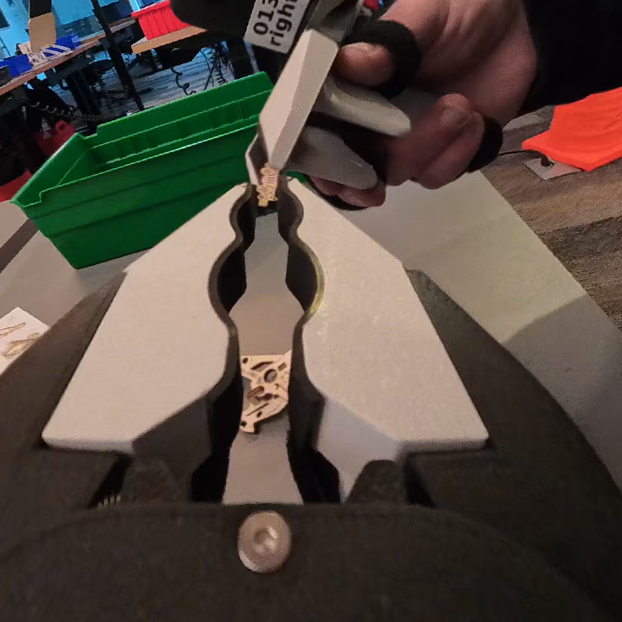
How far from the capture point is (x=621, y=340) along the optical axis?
0.271m

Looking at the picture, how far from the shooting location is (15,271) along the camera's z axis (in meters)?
0.515

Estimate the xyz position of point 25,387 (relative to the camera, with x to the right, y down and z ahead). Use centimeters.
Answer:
(-4.5, 1.1, 7.0)

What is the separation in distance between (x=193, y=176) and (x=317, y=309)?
1.242 ft

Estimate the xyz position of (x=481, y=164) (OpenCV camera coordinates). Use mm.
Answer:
(91, -83, 242)

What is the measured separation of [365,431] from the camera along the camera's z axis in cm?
7.0

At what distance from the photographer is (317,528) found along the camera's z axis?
0.056m

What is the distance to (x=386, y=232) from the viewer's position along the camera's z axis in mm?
394

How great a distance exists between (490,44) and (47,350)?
24.0 centimetres

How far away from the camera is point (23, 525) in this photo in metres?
0.056

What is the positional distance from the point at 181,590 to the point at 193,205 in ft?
1.427

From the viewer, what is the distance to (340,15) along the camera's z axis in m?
0.171

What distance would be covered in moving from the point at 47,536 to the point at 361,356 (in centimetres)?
5.0

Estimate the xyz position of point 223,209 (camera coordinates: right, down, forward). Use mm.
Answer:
(-23, -27, 110)

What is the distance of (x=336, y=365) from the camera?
78mm

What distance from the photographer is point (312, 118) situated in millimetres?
209
